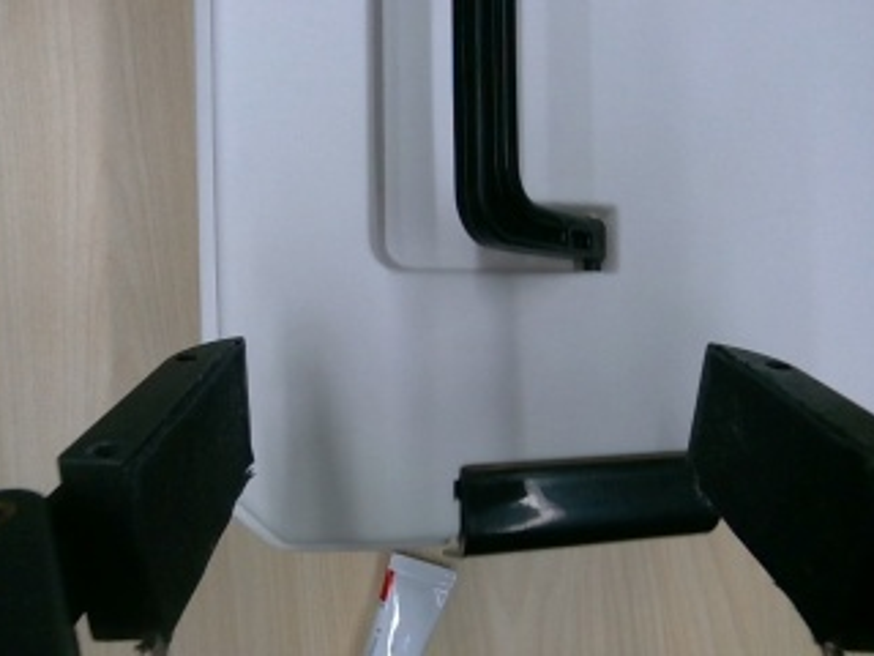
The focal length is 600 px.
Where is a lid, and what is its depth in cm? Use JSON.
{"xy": [654, 206], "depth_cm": 14.4}
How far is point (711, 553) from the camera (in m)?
0.31
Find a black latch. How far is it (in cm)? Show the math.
Position in the image: (577, 498)
Endpoints: (581, 460), (589, 542)
Span in the image = √((589 − 581)² + (542 − 460)²) = 82 px
Physical span ≈ 2.1 cm
Depth = focal length × physical span ÷ span in the image = 600 × 2.1 ÷ 82 = 15.4 cm
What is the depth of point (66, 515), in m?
0.06
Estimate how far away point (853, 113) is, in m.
0.15
